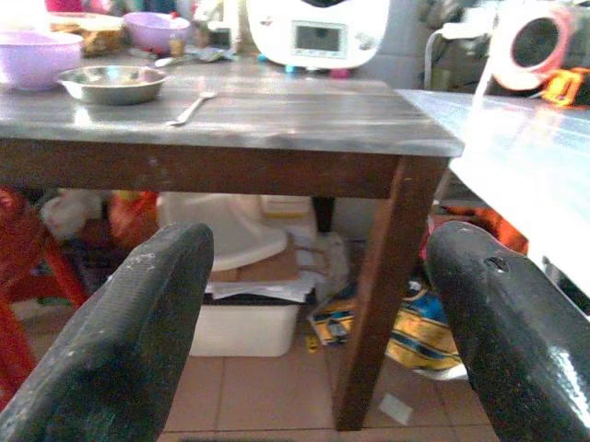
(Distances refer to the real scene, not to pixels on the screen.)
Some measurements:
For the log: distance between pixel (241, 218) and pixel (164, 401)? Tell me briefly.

About 0.979 meters, straight-line.

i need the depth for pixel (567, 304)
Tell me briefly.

Roughly 0.064 meters from the viewpoint.

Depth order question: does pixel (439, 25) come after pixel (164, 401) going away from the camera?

yes

